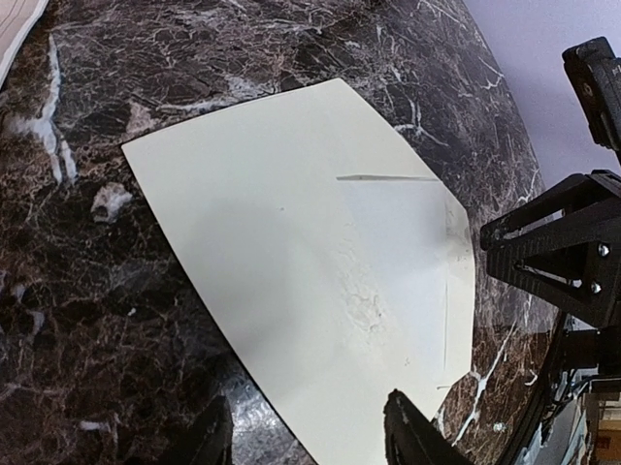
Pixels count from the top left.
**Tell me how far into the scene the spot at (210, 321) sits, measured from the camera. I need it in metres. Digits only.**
0.122

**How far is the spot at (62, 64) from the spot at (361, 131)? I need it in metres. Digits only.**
0.163

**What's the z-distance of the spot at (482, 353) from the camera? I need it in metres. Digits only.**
0.239

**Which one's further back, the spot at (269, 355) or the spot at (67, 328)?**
spot at (269, 355)

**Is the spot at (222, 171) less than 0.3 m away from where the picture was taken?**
Yes

